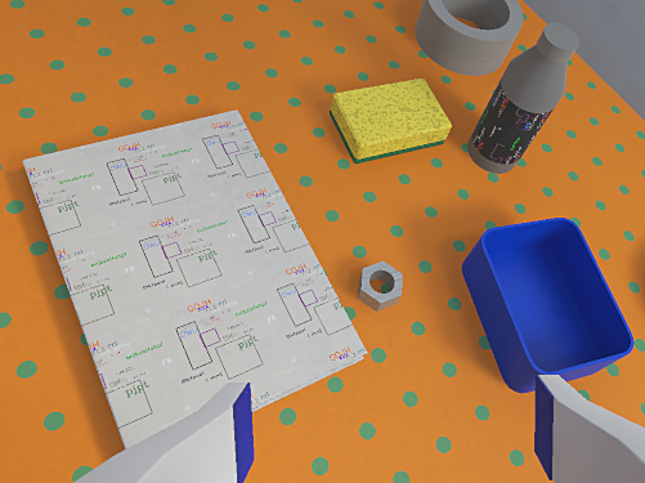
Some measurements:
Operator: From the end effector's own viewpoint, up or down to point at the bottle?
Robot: up
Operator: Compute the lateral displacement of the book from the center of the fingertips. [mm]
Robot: left 147mm
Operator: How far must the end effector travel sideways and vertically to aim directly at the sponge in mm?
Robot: left 1mm; up 117mm
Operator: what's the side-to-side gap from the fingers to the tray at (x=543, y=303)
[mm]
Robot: right 131mm
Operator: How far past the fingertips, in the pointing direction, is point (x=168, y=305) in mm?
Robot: approx. 237mm
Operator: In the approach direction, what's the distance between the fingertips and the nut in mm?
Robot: approx. 296mm
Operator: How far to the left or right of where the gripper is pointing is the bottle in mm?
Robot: right 110mm
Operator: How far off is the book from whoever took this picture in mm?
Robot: approx. 415mm
